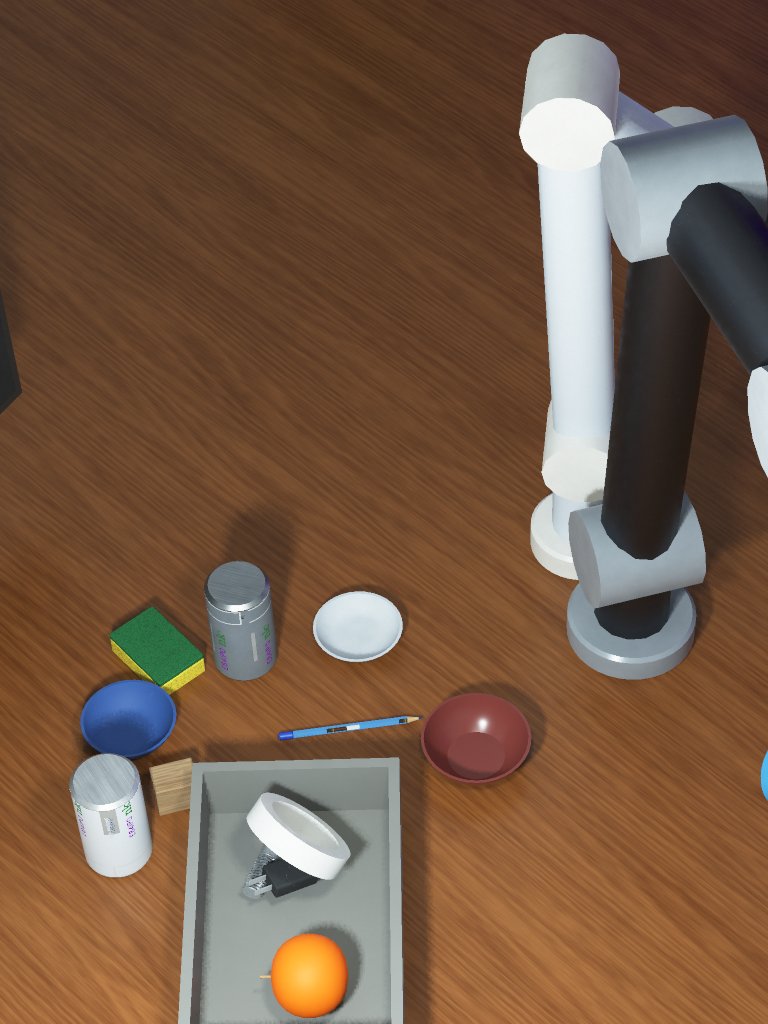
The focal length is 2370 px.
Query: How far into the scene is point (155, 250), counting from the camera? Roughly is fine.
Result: 2.9 m
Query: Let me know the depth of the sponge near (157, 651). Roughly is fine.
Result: 2.4 m
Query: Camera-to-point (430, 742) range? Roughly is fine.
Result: 2.4 m
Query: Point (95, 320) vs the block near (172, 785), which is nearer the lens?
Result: The block near (172, 785)
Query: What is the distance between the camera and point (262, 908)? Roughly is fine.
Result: 2.3 m
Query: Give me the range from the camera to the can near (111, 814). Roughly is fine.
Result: 2.2 m
